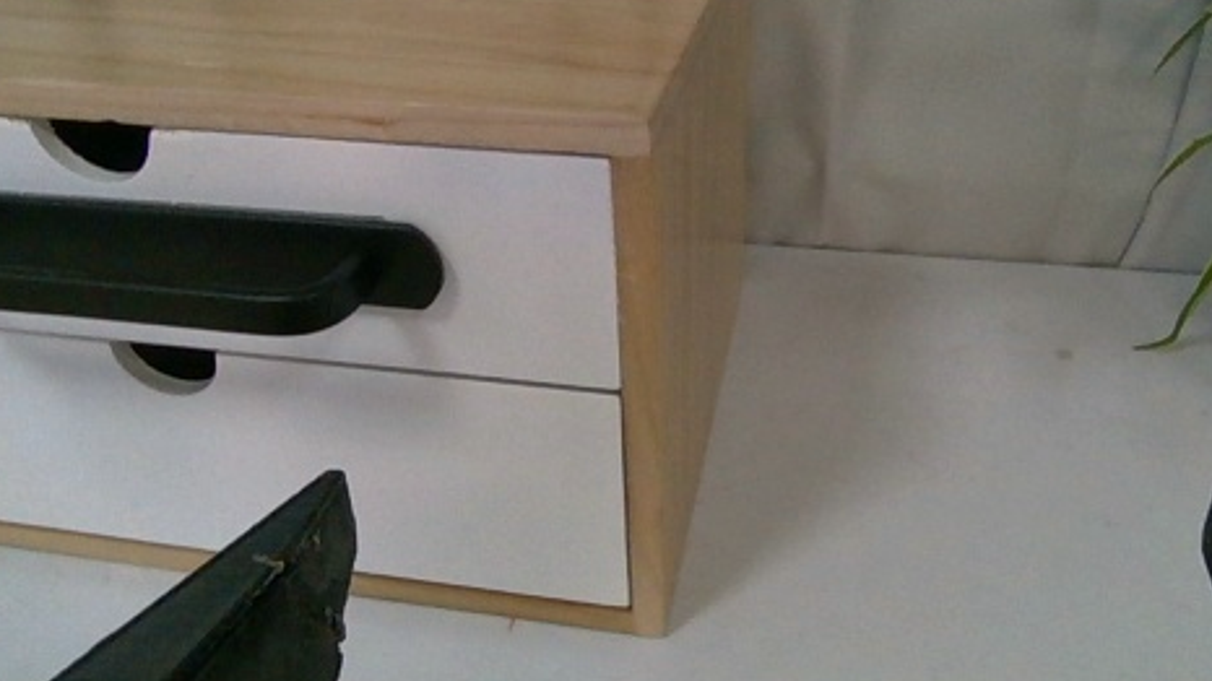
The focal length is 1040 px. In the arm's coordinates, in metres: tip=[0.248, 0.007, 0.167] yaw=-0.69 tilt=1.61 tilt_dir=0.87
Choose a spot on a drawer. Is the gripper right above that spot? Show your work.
Drawer: pixel (531, 240)
Going straight down, the gripper lands: below the picture
Offset right in the picture ≈ -0.049 m
Offset up in the picture ≈ 0.185 m
Picture right, in the arm's axes = (cos(yaw), sin(yaw)) = (cos(-0.69), sin(-0.69)) = (0.771, -0.637)
Picture up, in the arm's axes = (-sin(yaw), cos(yaw)) = (0.637, 0.771)
Move = offset right · picture right + offset up · picture up = -0.049 · (0.771, -0.637) + 0.185 · (0.637, 0.771) = (0.080, 0.174) m
New position = tip + move = (0.248, 0.007) + (0.080, 0.174) = (0.328, 0.181) m
Distance to move = √(0.080² + 0.174²) = 0.192 m
Lined up (within 0.02 m)? 0.192 ≥ 0.02, so no
